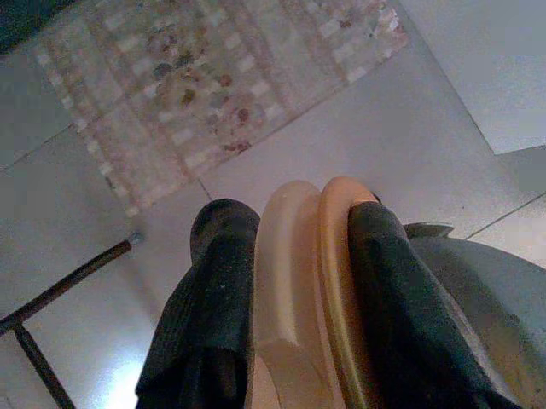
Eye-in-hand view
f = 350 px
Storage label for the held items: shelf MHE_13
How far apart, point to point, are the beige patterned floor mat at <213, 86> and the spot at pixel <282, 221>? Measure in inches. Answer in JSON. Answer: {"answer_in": 24.5}
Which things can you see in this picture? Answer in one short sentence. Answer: I can see a patterned mat on a tiled floor, two dark gripper fingers around peach and orange curved objects, a thin dark frame and a rounded grey object.
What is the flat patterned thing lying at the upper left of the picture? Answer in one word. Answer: Mat
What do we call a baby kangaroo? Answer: A joey
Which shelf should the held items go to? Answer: Shelf MHE_13
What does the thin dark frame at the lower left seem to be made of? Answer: It seems to be made of metal.
